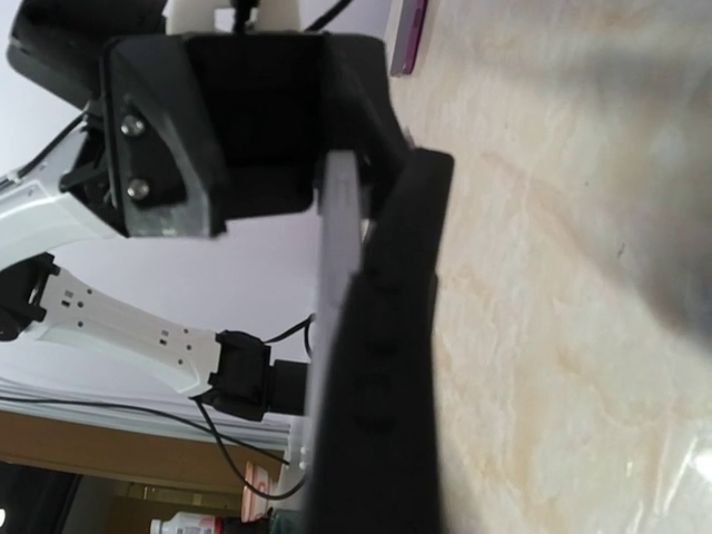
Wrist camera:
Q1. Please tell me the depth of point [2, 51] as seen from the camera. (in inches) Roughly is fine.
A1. About 25 inches from the camera.

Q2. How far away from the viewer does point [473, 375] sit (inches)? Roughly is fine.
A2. Around 11 inches.

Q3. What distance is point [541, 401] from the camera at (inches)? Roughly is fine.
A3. 8 inches.

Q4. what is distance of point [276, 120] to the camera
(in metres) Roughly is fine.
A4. Maybe 0.20 metres.

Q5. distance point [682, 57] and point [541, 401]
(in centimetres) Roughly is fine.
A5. About 14 centimetres apart.

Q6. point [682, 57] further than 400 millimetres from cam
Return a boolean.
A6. False

